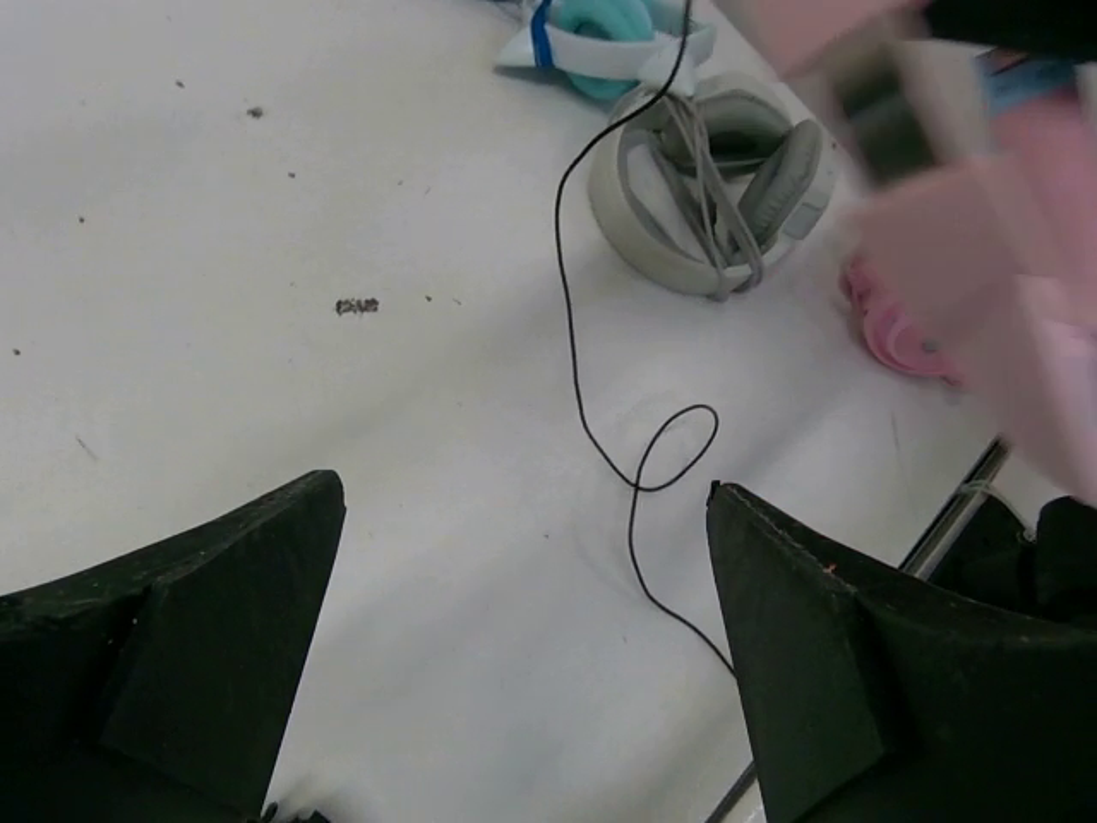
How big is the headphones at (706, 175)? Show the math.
Physical size ≈ 16.7 cm
Edge pixels: (644, 112), (784, 256)
Size in the image = sqrt((784 - 644)^2 + (256 - 112)^2) = 201 px
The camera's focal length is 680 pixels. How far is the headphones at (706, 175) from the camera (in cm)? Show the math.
Distance = focal length * physical size / size in the image = 680 * 16.7 / 201 = 56.5 cm
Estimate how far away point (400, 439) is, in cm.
42.0
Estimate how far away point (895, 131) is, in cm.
12.4
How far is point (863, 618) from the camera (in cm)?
7.6
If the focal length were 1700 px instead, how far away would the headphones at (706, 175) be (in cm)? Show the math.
Distance = focal length * physical size / size in the image = 1700 * 16.7 / 201 = 141.2 cm
